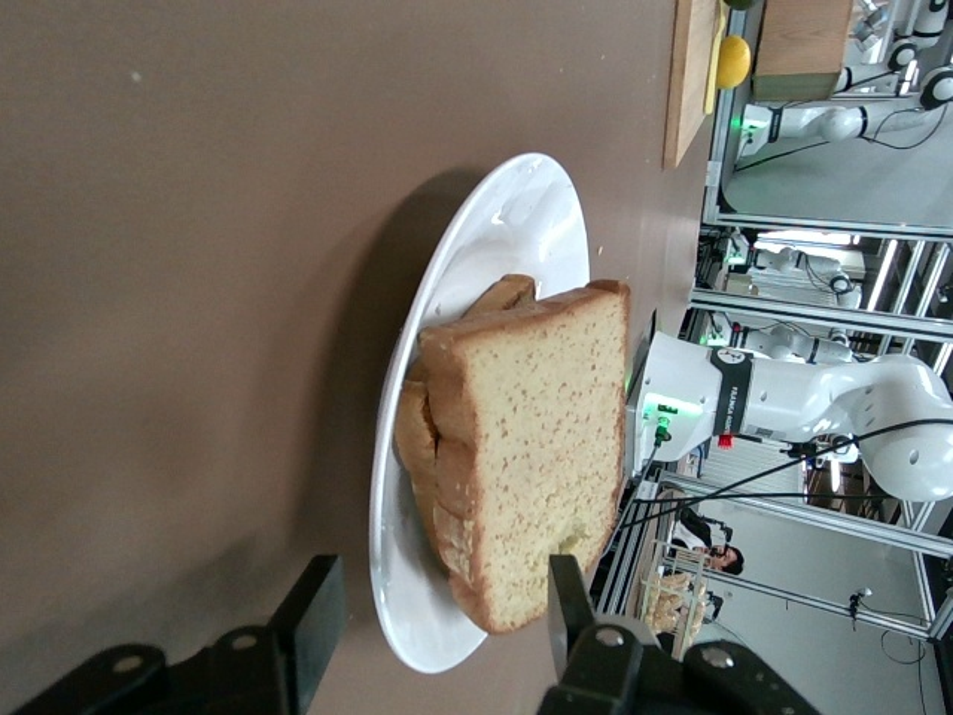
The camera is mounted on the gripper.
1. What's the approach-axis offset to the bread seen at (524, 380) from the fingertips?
About 5.3cm.
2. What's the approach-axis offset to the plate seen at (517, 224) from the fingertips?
About 10.8cm.
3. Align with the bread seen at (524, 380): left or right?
Right.
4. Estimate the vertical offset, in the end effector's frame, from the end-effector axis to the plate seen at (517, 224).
Up 11.7cm.
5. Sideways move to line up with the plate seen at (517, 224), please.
Right 2.6cm.
